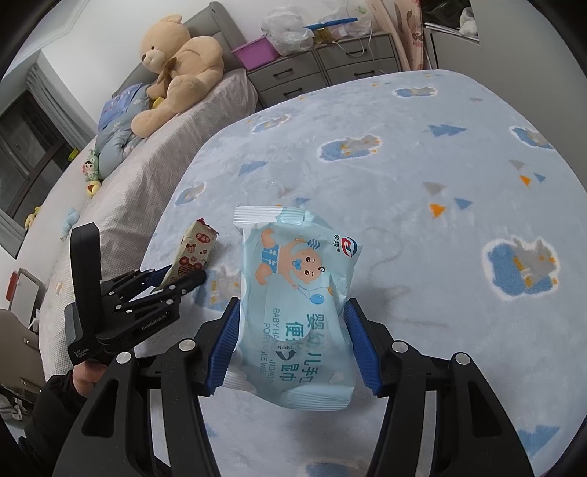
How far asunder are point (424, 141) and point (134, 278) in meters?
0.387

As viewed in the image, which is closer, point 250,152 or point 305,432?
point 305,432

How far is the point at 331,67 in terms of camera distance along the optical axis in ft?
3.351

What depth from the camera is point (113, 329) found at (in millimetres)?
131

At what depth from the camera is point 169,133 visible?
0.694 metres

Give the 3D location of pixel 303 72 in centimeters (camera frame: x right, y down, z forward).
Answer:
(5.7, -105.9, 107.3)

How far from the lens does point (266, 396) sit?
0.326 ft

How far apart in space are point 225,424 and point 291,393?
10.5 centimetres

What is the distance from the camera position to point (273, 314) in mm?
101

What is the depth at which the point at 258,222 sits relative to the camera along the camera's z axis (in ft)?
0.377

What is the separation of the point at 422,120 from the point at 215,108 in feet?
3.195

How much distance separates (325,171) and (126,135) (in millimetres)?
1642

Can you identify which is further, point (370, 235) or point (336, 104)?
point (336, 104)

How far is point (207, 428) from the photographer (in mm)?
144

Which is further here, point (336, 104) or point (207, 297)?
point (336, 104)

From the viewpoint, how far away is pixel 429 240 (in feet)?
0.531

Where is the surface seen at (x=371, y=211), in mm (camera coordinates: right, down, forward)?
(73, -32, 201)
